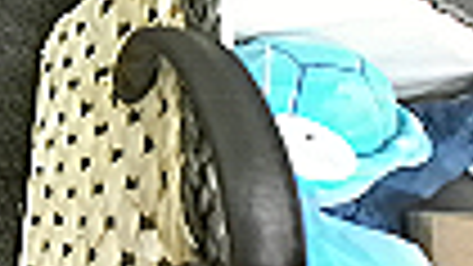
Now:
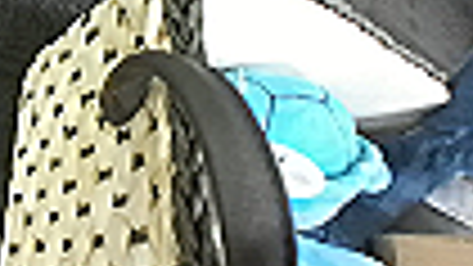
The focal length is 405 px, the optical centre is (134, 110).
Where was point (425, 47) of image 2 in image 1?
out of view
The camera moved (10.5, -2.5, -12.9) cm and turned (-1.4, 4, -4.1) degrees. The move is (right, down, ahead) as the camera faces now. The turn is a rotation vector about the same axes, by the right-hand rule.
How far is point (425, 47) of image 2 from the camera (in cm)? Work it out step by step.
Match in image 1: out of view, so can't triangulate
Depth ≈ 120.8 cm
